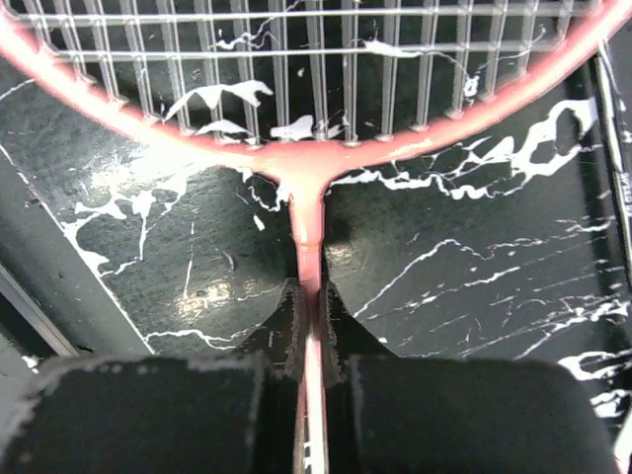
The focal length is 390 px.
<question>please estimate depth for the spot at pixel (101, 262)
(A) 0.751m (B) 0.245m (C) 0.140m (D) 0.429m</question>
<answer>C</answer>
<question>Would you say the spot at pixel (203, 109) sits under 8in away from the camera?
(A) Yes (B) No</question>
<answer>A</answer>
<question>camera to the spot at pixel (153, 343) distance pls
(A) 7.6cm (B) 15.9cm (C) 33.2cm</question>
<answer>B</answer>
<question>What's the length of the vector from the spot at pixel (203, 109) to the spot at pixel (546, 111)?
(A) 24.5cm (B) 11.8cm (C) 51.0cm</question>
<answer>B</answer>
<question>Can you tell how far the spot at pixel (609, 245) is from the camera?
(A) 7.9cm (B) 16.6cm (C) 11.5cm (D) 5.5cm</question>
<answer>B</answer>
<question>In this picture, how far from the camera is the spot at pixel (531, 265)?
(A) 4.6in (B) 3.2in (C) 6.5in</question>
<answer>C</answer>
